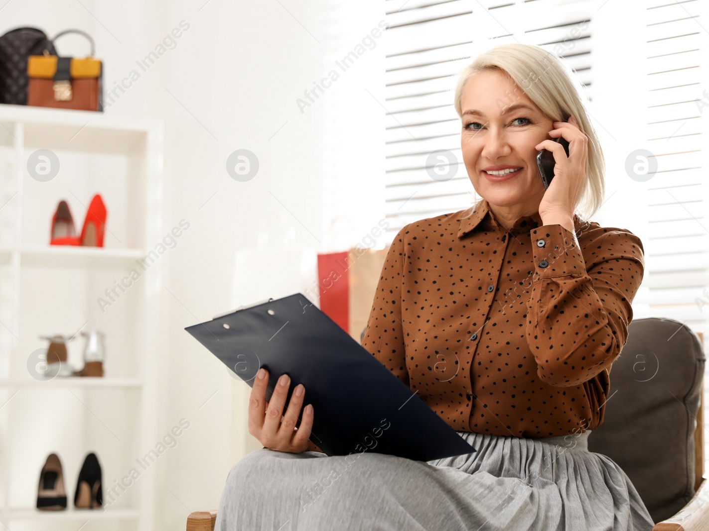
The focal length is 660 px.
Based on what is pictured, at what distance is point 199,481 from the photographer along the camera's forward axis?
2.82 meters

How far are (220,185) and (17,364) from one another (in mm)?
1120

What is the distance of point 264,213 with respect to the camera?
2900 millimetres

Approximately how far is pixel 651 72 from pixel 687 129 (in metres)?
0.24

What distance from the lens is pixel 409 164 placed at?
2.79m

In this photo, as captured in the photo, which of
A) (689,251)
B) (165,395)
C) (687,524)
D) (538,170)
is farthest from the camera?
(165,395)

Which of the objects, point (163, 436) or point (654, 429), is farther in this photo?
point (163, 436)

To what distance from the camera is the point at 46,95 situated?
238 centimetres

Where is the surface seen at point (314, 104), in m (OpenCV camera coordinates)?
(-0.18, -0.71, 2.92)

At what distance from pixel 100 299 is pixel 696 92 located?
246 cm

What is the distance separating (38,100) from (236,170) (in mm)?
850

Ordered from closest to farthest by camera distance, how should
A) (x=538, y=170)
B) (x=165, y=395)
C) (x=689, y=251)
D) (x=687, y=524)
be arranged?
(x=687, y=524)
(x=538, y=170)
(x=689, y=251)
(x=165, y=395)

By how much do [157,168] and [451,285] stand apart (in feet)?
4.89

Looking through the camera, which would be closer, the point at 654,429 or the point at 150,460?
the point at 654,429

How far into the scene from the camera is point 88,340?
8.08 ft

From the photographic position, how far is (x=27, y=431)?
2.74 m

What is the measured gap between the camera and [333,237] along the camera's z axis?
2.86m

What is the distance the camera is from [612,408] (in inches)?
61.6

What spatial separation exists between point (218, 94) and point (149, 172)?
2.28 ft

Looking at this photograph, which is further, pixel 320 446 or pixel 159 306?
pixel 159 306

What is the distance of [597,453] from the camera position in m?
1.34

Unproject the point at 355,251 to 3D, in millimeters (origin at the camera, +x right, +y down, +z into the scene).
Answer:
(5, -52, 2372)

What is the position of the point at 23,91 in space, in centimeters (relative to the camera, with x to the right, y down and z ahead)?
(-122, -64, 243)
